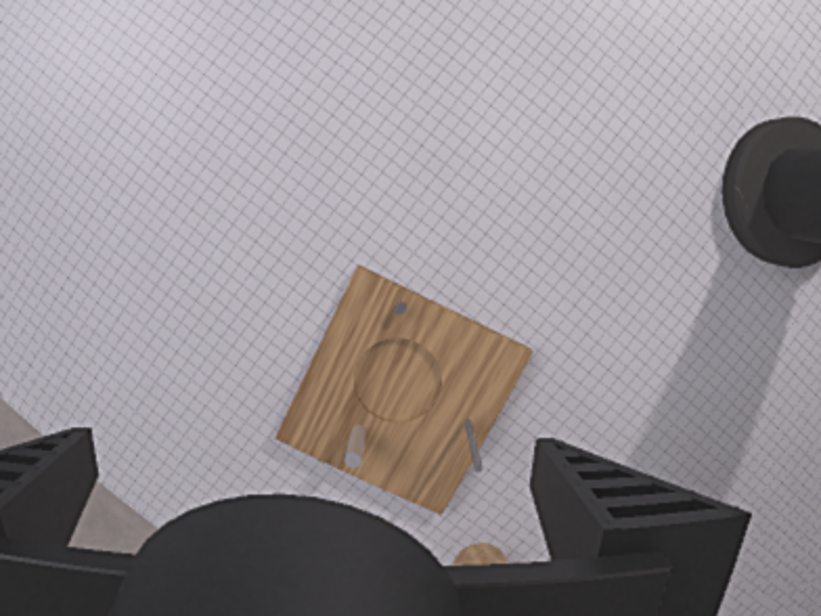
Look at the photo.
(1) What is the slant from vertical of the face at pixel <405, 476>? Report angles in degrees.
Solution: 90
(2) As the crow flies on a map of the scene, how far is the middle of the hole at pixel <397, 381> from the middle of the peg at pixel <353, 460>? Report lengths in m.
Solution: 0.038
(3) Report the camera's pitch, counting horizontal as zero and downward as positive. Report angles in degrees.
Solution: 80
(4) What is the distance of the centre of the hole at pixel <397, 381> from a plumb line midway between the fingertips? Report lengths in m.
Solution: 0.048
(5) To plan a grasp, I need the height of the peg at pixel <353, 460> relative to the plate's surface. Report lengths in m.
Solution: 0.043
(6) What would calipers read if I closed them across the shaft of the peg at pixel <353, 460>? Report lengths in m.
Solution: 0.009
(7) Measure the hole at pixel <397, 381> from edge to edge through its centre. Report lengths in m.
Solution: 0.050
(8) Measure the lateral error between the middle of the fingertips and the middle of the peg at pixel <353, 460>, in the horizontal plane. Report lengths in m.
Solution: 0.076
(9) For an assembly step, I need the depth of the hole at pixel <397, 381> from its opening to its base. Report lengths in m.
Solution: 0.004
